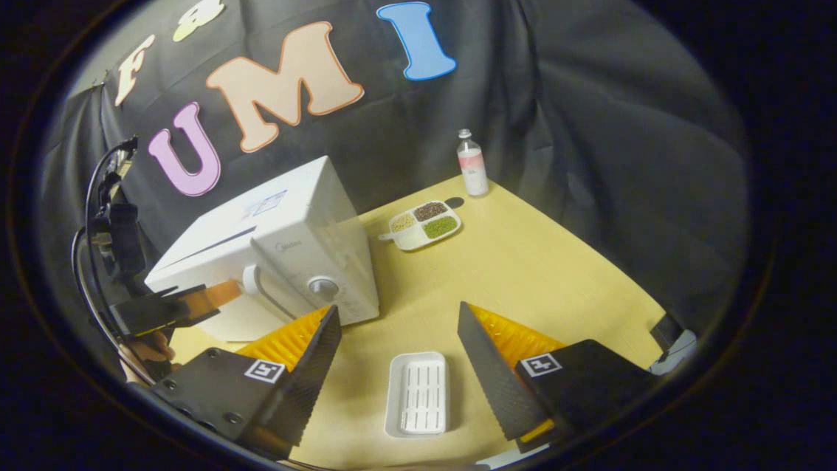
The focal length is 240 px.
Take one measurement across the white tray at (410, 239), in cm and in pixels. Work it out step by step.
Actual size ~ 17.2 cm
Edge pixels: (388, 239), (454, 212)
Size in the image = sqrt((454 - 388)**2 + (239 - 212)**2) = 71 px
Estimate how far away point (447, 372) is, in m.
0.221
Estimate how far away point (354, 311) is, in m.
0.331
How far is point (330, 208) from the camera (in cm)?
34.5
